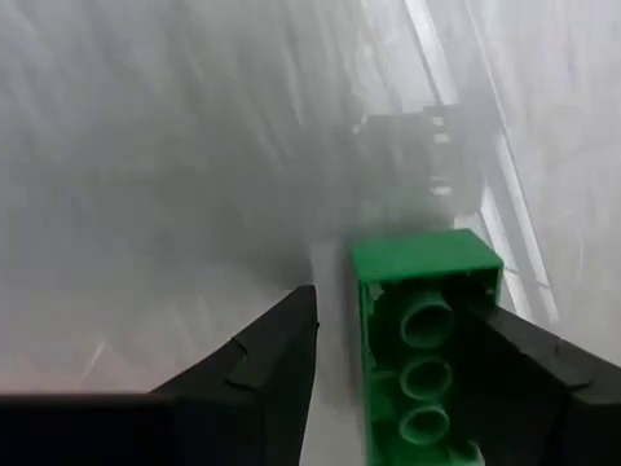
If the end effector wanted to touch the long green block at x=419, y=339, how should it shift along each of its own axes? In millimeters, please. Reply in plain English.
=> The long green block at x=419, y=339 is 8 millimetres to the right, 1 millimetre down and 14 millimetres back.
